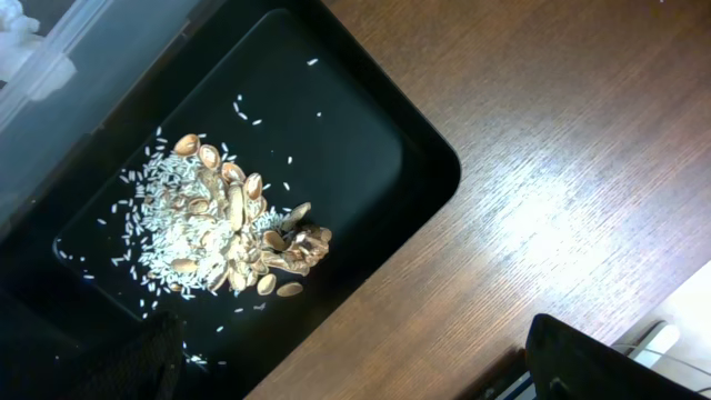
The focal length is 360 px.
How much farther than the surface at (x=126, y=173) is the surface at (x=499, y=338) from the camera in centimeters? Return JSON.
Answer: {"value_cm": 6.0}
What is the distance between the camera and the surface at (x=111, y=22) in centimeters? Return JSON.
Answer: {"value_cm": 24.2}
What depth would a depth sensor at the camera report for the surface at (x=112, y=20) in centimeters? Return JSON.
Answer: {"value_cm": 24.2}
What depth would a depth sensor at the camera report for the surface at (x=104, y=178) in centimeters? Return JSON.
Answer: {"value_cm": 25.6}
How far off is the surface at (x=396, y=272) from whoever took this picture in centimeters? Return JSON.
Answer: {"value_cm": 29.8}
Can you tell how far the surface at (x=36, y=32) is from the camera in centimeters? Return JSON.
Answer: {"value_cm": 23.9}
